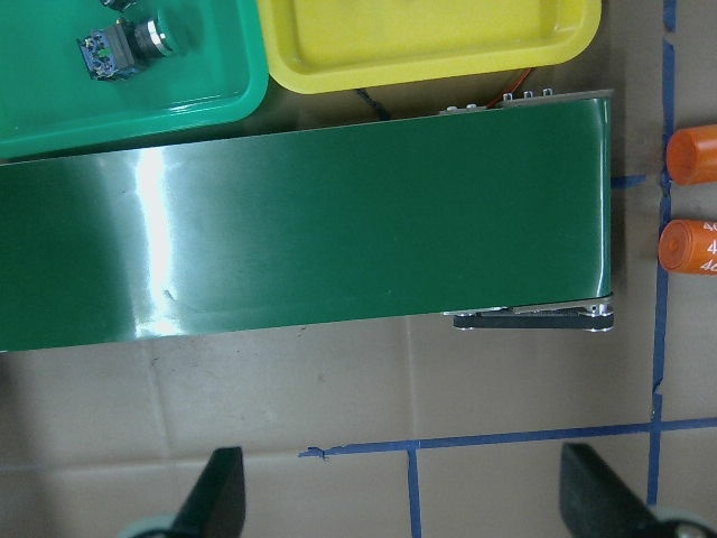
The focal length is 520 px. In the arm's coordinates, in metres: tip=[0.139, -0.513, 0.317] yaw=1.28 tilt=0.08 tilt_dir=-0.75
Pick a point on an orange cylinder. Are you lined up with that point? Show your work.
Orange cylinder: pixel (692, 146)
Going straight down, the gripper lands at: (388, 291)
Offset right in the image ≈ 0.245 m
Offset up in the image ≈ 0.109 m
Image right, in the arm's axes = (cos(yaw), sin(yaw)) = (cos(1.28), sin(1.28)) = (0.287, 0.958)
Image up, in the arm's axes = (-sin(yaw), cos(yaw)) = (-0.958, 0.287)
Move = offset right × image right + offset up × image up = 0.245 × (0.287, 0.958) + 0.109 × (-0.958, 0.287) = (-0.034, 0.266) m
Target = tip + move = (0.139, -0.513) + (-0.034, 0.266) = (0.105, -0.247) m
Length of the move = √((-0.034)² + 0.266²) = 0.268 m
Lined up (within 0.02 m)? 0.268 ≥ 0.02, so no
